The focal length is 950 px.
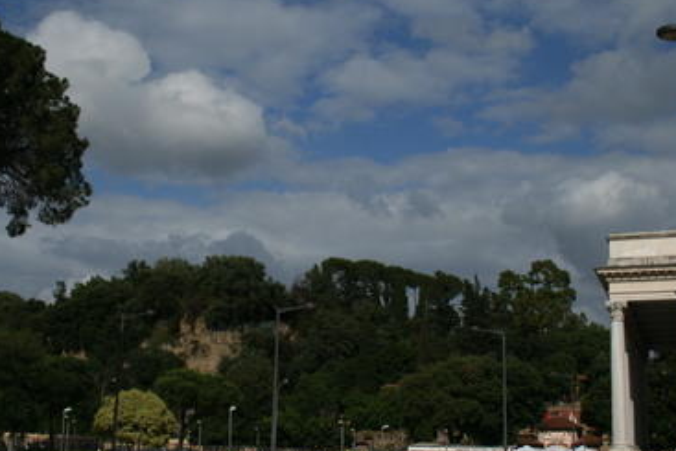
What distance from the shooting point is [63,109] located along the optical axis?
33.1 meters

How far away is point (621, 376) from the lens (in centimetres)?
4538

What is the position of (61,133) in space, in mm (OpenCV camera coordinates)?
(-9662, -3220, 32742)

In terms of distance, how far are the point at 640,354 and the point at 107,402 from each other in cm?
3411

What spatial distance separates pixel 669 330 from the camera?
54.5 metres

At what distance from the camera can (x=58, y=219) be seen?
34293 millimetres

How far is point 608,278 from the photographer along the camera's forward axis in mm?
44923

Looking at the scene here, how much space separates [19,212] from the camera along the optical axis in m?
33.4

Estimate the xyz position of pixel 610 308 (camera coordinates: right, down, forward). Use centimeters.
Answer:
(1289, 391, 4518)

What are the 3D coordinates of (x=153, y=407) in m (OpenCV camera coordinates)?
(-11.93, 11.79, 61.12)

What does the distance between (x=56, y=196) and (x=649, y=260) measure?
2679 centimetres

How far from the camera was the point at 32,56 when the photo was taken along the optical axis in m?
31.4

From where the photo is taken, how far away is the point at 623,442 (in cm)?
4438

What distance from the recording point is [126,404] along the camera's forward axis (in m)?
60.3
